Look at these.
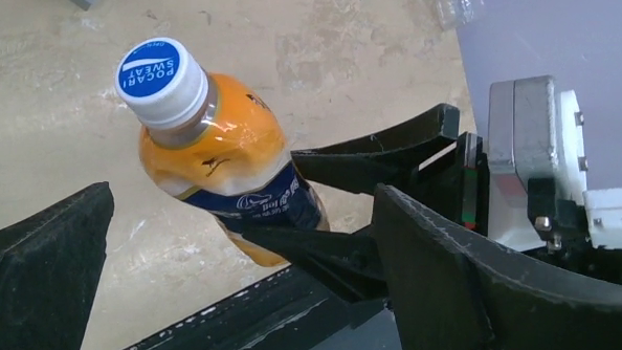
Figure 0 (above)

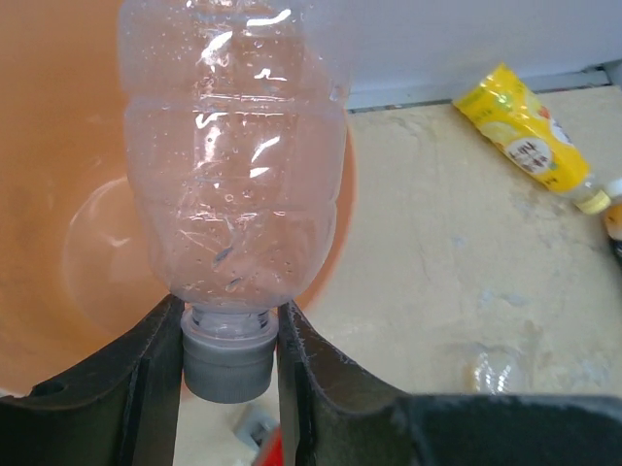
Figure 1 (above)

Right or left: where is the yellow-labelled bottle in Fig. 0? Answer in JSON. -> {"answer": "left"}
